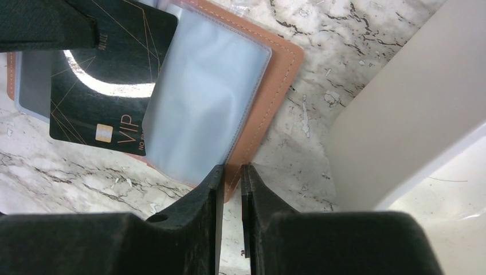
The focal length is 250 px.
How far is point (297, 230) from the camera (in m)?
0.032
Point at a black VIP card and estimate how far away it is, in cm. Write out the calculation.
Position in the image: (104, 77)
Edge pixels: (52, 60), (154, 84)
Size in the image = sqrt((154 - 52)^2 + (84 - 60)^2) = 105 px
Actual size: about 5.4 cm
Depth = focal length * actual size / size in the image = 250 * 5.4 / 105 = 12.9 cm
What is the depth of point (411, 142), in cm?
5.8
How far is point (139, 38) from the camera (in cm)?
12.6
